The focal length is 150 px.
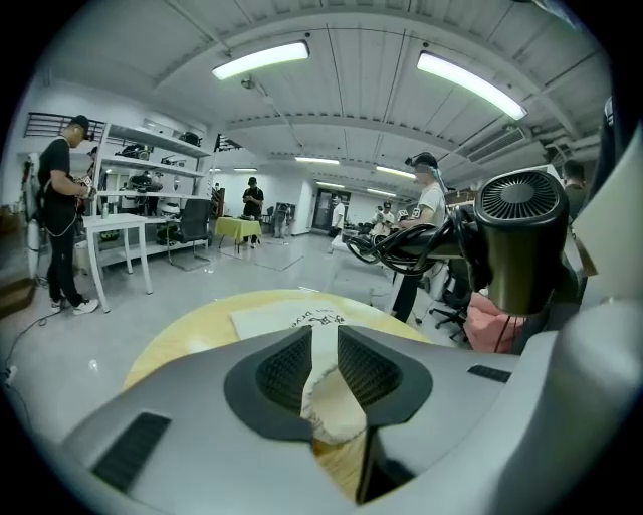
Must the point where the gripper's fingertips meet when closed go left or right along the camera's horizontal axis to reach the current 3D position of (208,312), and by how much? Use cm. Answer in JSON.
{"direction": "left", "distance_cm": 25.9}

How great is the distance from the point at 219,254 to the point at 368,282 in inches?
111.55

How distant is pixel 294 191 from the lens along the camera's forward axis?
16.413 feet

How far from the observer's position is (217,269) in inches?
82.49

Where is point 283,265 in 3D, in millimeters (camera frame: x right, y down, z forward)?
(-743, 224, 2847)

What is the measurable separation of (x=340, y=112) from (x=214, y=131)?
280.5 centimetres

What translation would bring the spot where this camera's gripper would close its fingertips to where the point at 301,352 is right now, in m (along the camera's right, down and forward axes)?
(-0.022, 0.014, -0.019)

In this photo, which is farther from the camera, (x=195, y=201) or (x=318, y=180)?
(x=318, y=180)

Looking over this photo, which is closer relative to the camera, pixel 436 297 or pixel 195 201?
pixel 195 201

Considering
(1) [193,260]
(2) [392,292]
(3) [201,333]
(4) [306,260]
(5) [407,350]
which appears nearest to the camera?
(5) [407,350]

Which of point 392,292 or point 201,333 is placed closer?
point 201,333

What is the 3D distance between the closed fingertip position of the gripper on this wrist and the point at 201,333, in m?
0.273

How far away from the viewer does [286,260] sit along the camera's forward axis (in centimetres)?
316.0

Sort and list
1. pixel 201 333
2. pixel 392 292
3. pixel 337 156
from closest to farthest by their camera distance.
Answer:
1. pixel 201 333
2. pixel 392 292
3. pixel 337 156

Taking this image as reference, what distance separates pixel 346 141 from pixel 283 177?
262.8 centimetres

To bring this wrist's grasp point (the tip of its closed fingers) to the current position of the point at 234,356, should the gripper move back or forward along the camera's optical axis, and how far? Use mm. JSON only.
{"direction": "back", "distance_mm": 50}

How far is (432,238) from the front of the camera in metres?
0.128

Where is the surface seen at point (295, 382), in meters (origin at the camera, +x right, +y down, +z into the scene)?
(-0.018, 0.087, 0.083)

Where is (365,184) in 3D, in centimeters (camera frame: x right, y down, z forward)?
(143.3, -231.9, 476.2)

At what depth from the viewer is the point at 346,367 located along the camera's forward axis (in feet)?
0.306

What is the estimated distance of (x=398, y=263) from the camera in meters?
0.177

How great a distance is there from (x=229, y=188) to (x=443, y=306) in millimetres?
7334

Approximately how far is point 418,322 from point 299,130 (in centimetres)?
437.5

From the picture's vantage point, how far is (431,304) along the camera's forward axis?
84.67 inches

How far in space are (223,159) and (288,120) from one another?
13.053 ft

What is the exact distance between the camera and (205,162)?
251.3 cm

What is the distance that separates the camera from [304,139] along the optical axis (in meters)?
3.389
